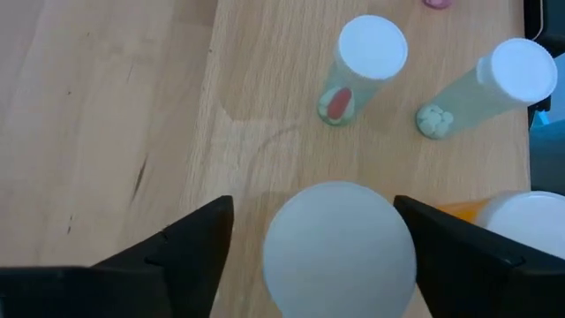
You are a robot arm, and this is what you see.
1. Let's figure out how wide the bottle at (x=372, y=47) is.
23 mm
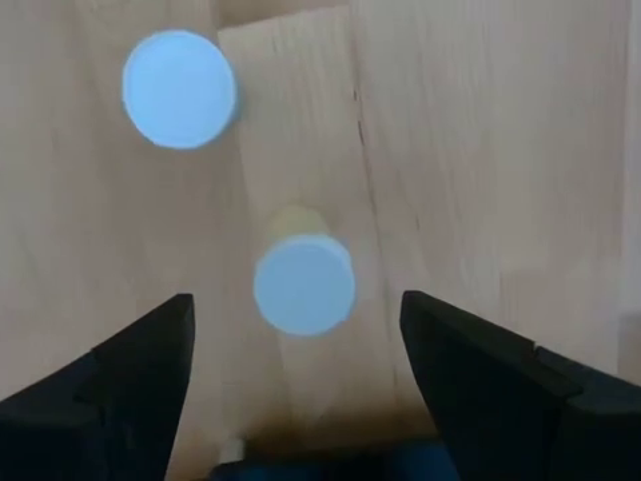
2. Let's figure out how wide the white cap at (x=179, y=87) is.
26 mm
